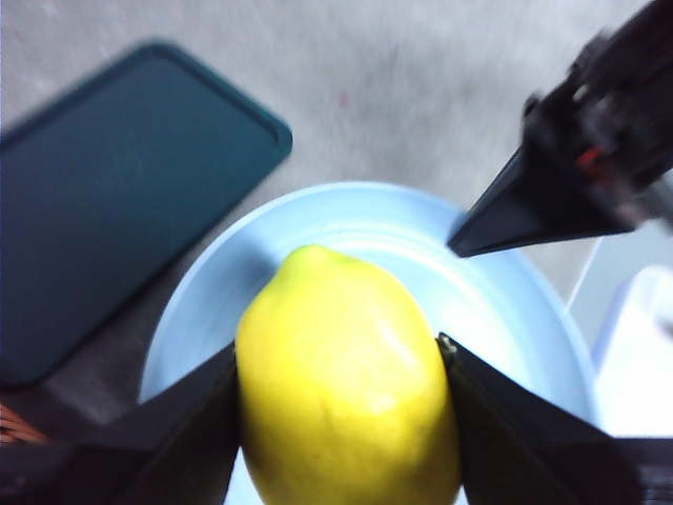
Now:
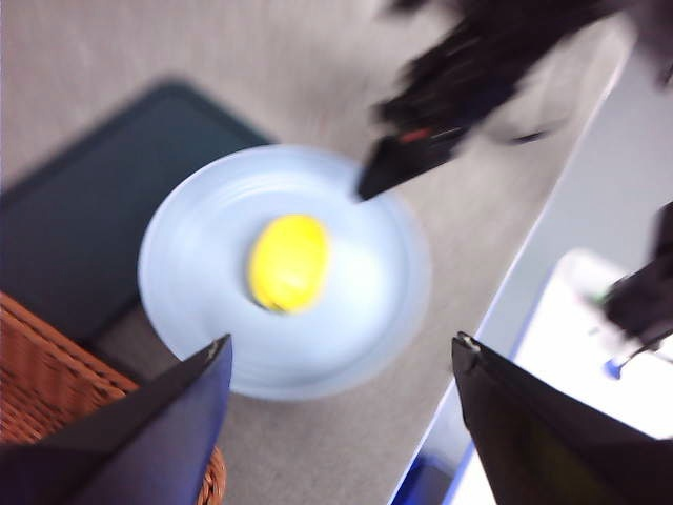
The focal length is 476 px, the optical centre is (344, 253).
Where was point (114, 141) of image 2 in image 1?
[82, 123]
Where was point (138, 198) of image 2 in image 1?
[110, 197]
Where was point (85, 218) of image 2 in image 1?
[41, 223]
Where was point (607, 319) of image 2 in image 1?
out of view
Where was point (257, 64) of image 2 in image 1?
[262, 30]
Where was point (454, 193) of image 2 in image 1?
hidden
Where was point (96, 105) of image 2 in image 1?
[61, 77]
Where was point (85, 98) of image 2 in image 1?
[49, 68]
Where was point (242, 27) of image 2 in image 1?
out of view
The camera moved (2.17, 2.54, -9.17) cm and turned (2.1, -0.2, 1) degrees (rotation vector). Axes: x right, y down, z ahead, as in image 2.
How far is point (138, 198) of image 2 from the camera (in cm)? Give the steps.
Match in image 1: (110, 197)
Lens distortion: small
Corrected for the turn = (110, 197) rotated by (-2.1, 0.2, -1) degrees = (112, 219)
Parallax in x = 112 - 138 = -26 px
Pixels from centre = 112 - 344 = -232 px
Depth = (focal length · move right - pixels from centre · move ahead) / parallax = (476 · 2.17 - (-232) · (-9.17)) / (-26) = (1032.92 - 2127.44) / (-26) = -1094.52 / (-26) = 42.1 cm
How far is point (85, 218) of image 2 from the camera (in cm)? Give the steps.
Match in image 1: (41, 223)
Lens distortion: small
Corrected for the turn = (41, 223) rotated by (-2.1, 0.2, -1) degrees = (43, 246)
Parallax in x = 43 - 85 = -42 px
Pixels from centre = 43 - 344 = -301 px
Depth = (focal length · move right - pixels from centre · move ahead) / parallax = (476 · 2.17 - (-301) · (-9.17)) / (-42) = (1032.92 - 2760.17) / (-42) = -1727.25 / (-42) = 41.1 cm
